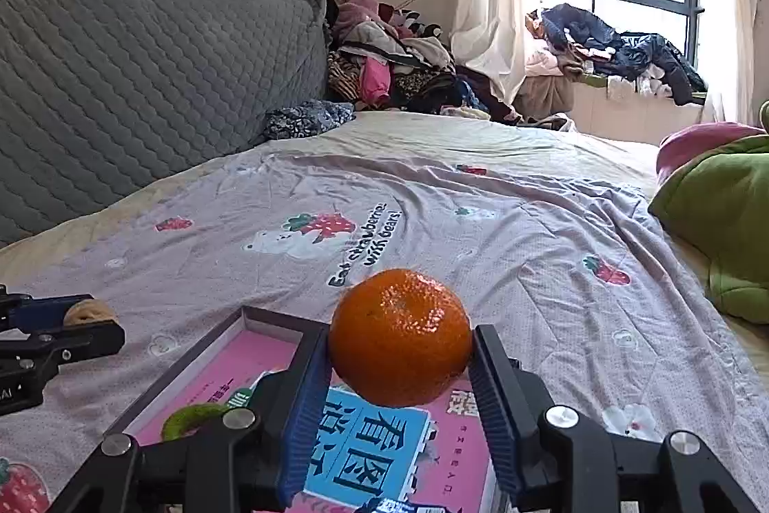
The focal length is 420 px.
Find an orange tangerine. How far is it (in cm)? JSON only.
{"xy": [402, 336], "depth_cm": 10.2}
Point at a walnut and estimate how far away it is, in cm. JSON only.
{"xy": [85, 312], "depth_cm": 17.8}
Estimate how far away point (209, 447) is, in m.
0.062
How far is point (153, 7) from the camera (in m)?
0.868
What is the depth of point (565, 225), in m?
0.687
